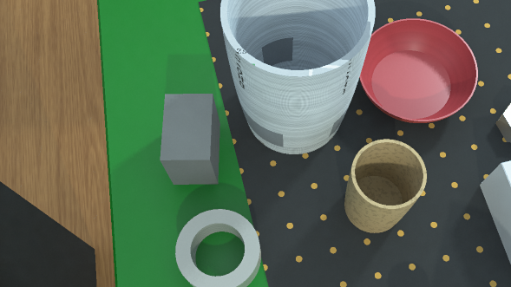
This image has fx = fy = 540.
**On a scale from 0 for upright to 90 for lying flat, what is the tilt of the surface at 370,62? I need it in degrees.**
36°

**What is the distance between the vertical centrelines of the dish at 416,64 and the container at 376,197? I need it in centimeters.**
9 cm

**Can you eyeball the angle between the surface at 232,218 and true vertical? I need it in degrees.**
90°

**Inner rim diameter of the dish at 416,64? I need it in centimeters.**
8 cm

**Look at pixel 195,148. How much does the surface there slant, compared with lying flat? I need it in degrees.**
0°

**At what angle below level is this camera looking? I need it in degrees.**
65°

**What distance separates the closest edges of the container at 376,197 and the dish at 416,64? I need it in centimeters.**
3 cm

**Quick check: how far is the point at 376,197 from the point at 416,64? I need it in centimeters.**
10 cm

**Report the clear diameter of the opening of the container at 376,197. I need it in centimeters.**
4 cm

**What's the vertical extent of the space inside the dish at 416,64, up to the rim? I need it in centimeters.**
2 cm

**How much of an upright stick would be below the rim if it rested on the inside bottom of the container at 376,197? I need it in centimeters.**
5 cm

